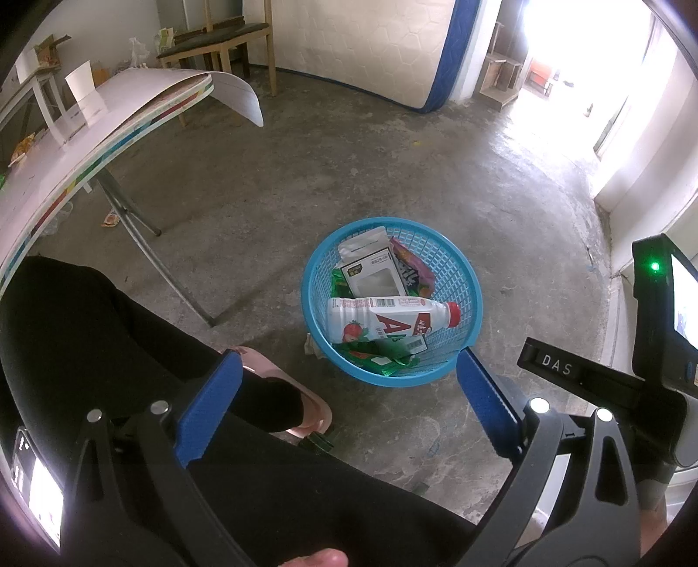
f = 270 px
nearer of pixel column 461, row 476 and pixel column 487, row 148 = pixel column 461, row 476
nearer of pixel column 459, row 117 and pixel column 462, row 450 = pixel column 462, row 450
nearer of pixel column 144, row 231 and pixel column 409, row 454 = pixel column 409, row 454
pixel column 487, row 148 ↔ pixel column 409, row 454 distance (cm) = 116.6
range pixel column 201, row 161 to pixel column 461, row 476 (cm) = 127.8
